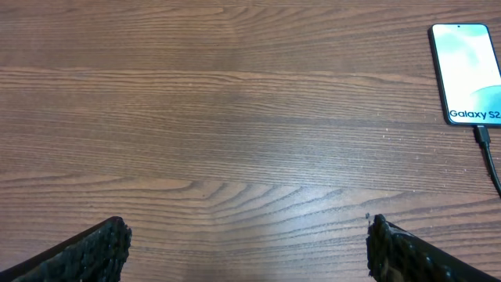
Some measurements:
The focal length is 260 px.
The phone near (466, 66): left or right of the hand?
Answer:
right
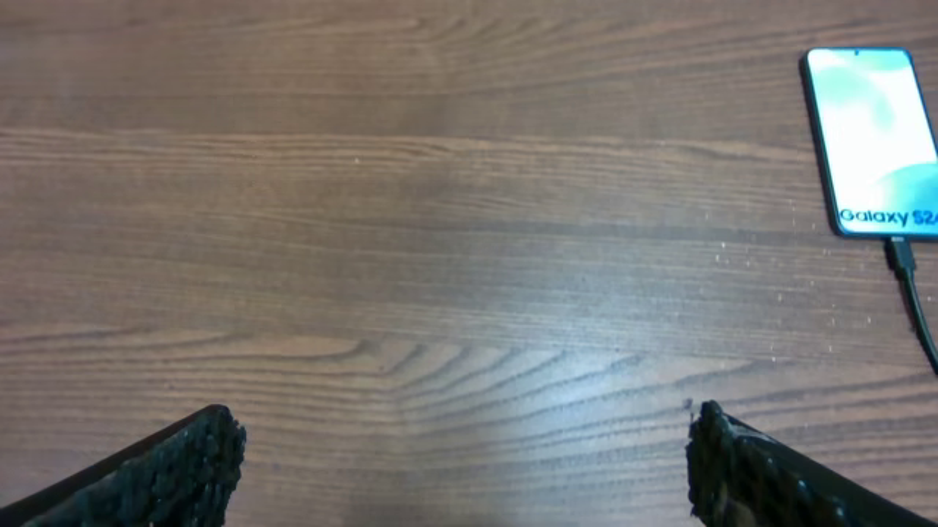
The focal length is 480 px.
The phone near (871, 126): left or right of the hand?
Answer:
right
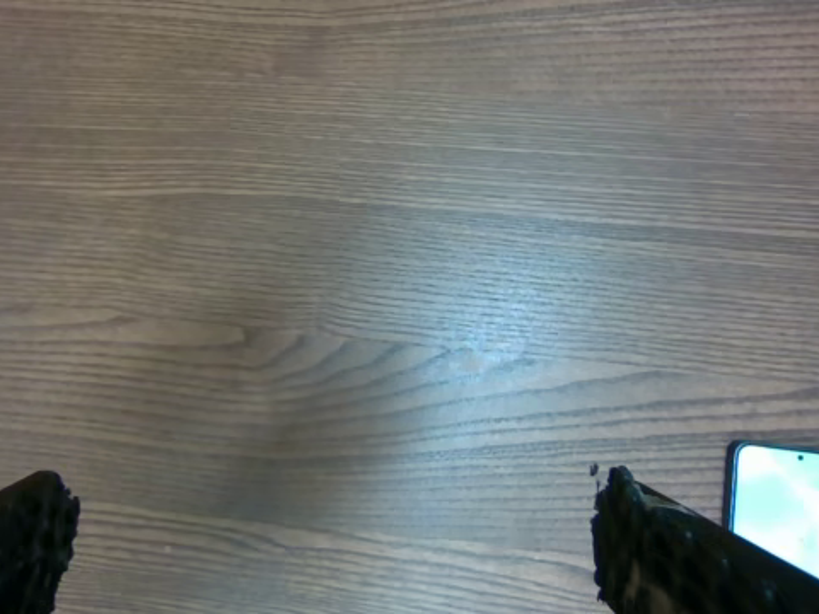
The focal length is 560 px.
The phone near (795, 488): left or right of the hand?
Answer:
right
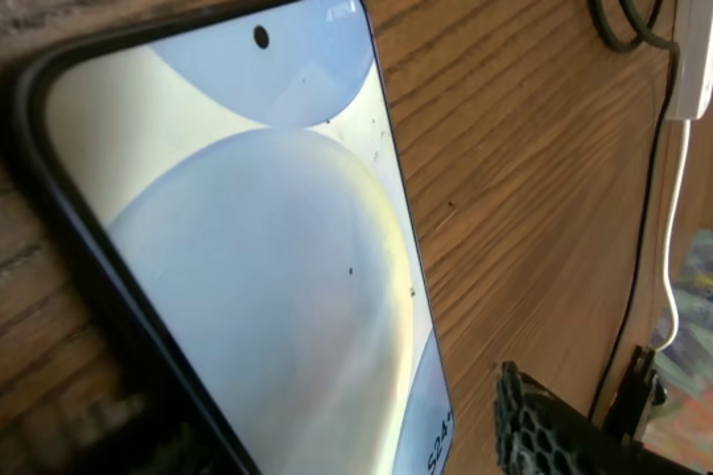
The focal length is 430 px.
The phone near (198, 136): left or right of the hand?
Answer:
left
